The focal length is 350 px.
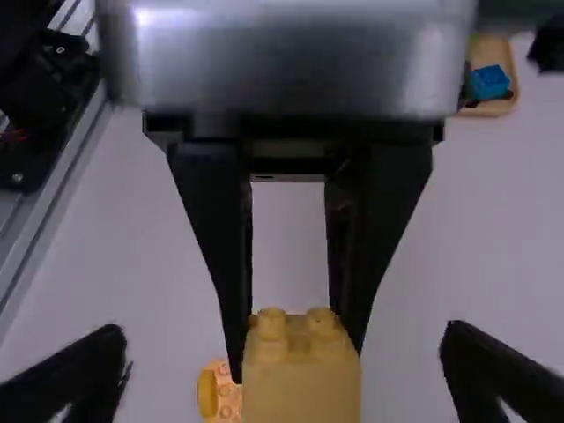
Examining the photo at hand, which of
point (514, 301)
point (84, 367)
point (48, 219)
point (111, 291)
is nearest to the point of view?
point (84, 367)

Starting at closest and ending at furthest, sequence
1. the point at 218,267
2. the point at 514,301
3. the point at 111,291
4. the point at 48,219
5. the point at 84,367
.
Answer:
1. the point at 84,367
2. the point at 218,267
3. the point at 514,301
4. the point at 111,291
5. the point at 48,219

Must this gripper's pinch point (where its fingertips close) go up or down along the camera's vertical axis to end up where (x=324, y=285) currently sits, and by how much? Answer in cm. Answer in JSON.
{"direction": "down", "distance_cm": 3.3}

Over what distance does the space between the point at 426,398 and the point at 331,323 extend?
246mm

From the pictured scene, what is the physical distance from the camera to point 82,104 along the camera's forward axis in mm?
411

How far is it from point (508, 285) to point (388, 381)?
0.147 m

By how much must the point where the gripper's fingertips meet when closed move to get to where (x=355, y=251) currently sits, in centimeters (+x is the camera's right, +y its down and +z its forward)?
(2.1, -2.4, 0.8)

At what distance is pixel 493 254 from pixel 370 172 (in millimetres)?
306

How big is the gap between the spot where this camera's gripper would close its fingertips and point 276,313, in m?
0.012

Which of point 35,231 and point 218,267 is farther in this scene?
point 35,231

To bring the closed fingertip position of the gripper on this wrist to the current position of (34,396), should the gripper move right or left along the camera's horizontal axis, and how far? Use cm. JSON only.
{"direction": "left", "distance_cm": 4.5}

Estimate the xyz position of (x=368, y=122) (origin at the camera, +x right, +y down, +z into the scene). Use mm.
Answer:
(23, -25, 92)

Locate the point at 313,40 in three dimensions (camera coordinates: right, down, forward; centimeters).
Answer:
(0.7, -4.2, 8.2)

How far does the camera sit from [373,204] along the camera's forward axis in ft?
0.322

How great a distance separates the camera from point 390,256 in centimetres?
10.2

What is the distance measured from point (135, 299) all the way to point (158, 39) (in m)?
0.314

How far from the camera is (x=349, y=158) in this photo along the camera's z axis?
112 mm

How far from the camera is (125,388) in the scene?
31.0 centimetres

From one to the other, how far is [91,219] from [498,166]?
1.494 ft

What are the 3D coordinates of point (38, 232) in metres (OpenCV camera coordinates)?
(-0.268, 0.018, 0.374)

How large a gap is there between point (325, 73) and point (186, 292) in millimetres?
300

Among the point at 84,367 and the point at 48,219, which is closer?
the point at 84,367

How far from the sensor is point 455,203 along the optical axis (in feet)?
1.188

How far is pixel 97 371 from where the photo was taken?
80mm

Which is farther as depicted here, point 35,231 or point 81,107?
point 81,107

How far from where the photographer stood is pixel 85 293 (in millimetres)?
349

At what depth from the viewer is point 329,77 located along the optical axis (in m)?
0.085
